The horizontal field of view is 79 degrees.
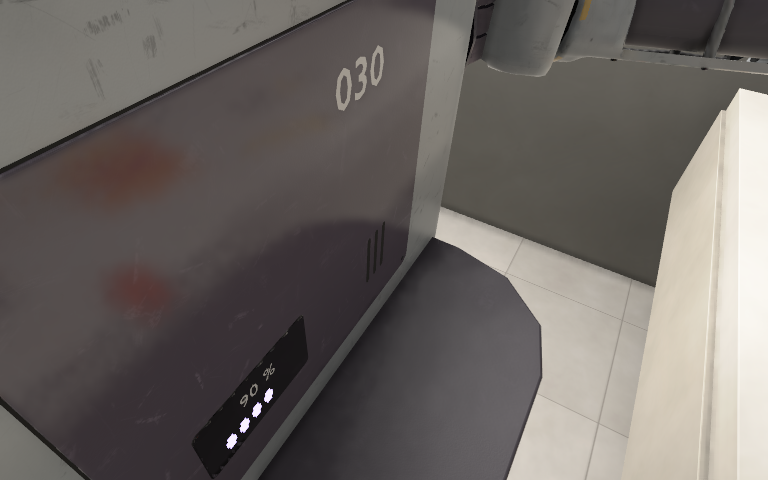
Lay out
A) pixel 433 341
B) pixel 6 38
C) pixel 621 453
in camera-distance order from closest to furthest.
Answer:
pixel 6 38, pixel 433 341, pixel 621 453

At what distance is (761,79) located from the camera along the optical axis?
1200mm

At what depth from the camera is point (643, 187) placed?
4.987 ft

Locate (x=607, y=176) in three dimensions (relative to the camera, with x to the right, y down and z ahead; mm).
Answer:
(747, -212, 1558)

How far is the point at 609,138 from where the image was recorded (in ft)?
4.855

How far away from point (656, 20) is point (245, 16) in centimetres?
33.9

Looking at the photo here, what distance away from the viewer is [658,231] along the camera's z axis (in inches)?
62.40

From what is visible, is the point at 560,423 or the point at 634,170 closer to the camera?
the point at 560,423

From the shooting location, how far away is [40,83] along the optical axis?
8.2cm

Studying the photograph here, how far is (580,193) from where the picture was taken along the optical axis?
164.4 centimetres

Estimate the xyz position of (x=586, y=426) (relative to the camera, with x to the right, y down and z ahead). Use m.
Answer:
(0.578, 0.533, 1.331)

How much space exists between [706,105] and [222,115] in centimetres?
154.0

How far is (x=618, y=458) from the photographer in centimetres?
127.0

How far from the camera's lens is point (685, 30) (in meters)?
0.343

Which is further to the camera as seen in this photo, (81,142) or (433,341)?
(433,341)

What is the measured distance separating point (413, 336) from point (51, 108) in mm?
258

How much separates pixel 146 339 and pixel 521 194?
1.752 metres

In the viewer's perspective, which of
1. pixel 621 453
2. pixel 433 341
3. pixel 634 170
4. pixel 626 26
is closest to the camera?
pixel 433 341

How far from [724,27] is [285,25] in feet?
1.148

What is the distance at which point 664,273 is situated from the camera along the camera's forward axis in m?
1.049

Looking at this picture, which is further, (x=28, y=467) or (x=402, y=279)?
(x=402, y=279)

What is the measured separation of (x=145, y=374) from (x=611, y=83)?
5.039 ft

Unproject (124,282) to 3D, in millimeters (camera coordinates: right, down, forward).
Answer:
(-64, 10, 114)
